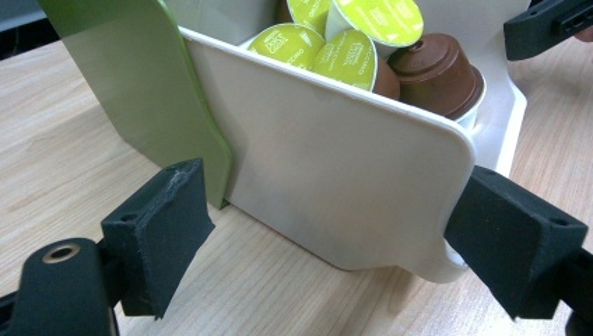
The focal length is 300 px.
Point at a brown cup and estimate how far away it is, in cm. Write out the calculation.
Location: (441, 81)
Edge pixels: (412, 45), (459, 115)
Size in the image = √((459 - 412)² + (115 - 45)²) = 84 px
True size ≈ 4.4 cm
Distance = focal length × true size / size in the image = 300 × 4.4 / 84 = 15.7 cm
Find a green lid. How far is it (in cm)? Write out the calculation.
Location: (288, 42)
Edge pixels: (262, 33), (316, 51)
Size in the image = √((316 - 262)² + (51 - 33)²) = 57 px
True size ≈ 3.0 cm
Distance = focal length × true size / size in the image = 300 × 3.0 / 57 = 15.8 cm
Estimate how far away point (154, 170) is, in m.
0.219
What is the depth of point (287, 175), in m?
0.118
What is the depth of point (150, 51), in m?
0.120
